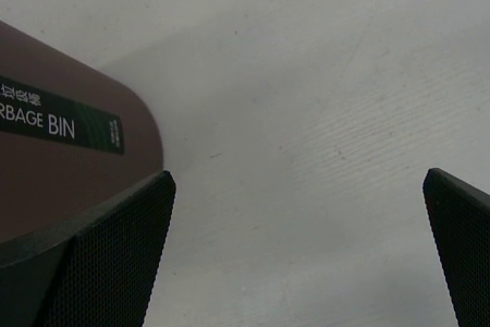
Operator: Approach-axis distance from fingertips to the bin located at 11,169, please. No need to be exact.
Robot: Approx. 1in.
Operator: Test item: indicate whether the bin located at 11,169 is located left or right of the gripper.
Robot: Left.
